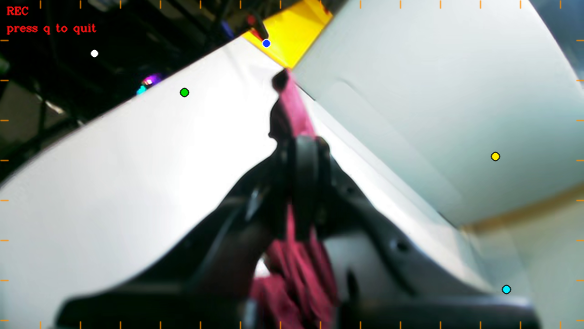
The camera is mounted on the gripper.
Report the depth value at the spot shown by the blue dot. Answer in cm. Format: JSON {"estimate_cm": 73}
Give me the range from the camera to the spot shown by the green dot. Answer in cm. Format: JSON {"estimate_cm": 46}
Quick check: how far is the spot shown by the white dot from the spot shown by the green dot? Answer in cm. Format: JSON {"estimate_cm": 49}
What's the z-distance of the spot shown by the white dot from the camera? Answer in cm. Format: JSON {"estimate_cm": 71}
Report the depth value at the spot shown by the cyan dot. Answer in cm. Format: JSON {"estimate_cm": 71}
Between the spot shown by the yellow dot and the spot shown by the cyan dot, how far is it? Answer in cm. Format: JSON {"estimate_cm": 40}
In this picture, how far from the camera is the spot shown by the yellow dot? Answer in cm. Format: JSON {"estimate_cm": 65}
